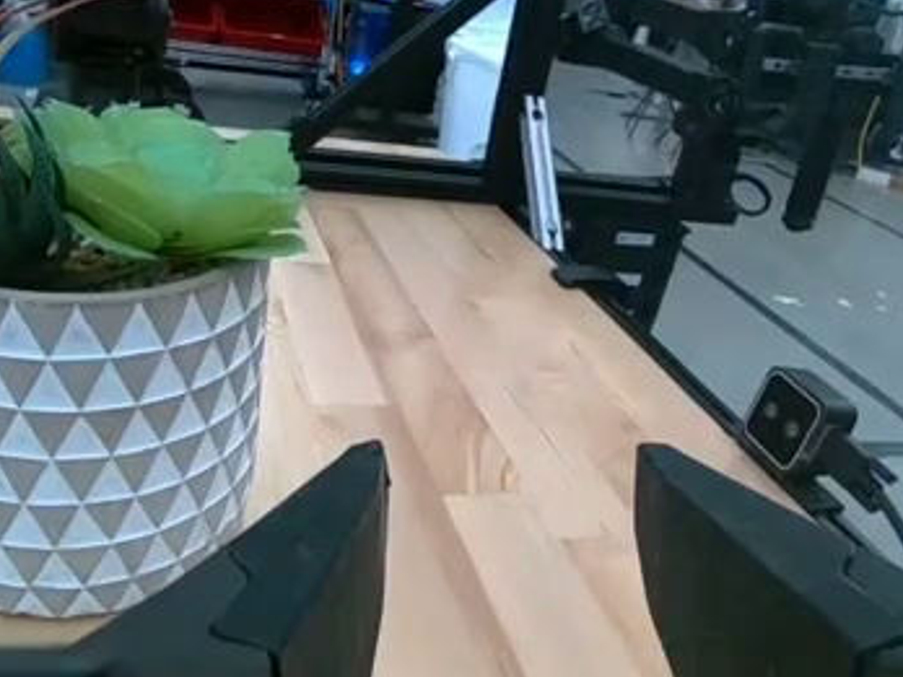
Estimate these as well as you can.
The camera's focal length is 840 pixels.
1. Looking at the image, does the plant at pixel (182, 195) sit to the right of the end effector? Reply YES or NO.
NO.
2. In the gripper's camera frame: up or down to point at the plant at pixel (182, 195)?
up
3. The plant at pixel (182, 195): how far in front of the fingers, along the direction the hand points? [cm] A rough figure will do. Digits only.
15
